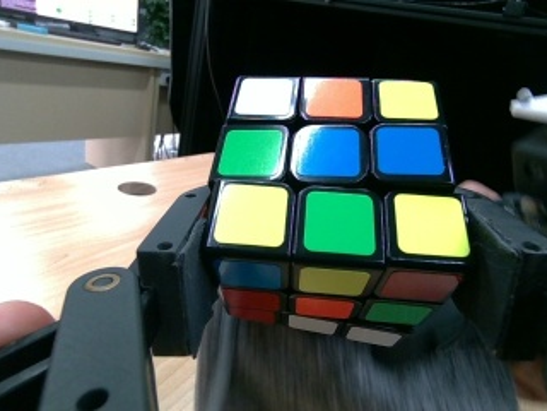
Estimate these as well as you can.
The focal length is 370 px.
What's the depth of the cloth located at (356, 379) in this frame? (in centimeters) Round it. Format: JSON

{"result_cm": 13}

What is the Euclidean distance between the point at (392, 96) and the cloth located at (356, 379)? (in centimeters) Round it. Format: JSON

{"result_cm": 10}

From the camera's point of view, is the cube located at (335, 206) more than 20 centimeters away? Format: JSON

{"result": false}

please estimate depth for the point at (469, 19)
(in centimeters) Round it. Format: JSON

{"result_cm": 103}

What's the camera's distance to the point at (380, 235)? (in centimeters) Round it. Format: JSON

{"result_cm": 8}

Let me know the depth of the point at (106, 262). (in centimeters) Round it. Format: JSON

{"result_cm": 34}

